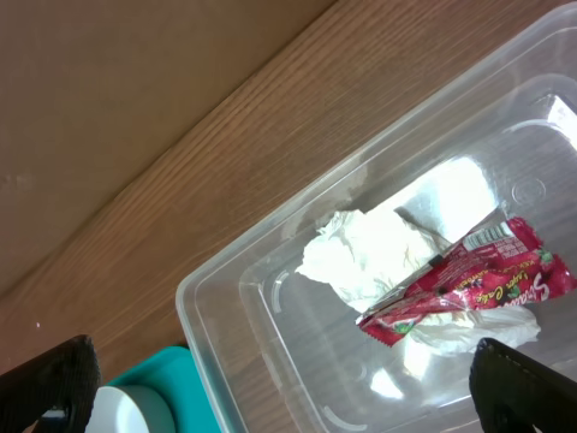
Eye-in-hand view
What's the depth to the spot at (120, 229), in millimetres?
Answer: 492 mm
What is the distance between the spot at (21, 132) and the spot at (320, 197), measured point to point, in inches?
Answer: 10.8 in
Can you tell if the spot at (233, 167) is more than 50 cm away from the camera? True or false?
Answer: false
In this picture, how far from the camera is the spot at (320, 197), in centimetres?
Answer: 27.3 cm
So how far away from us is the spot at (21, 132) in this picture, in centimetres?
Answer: 33.9 cm
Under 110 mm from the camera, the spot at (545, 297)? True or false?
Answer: false
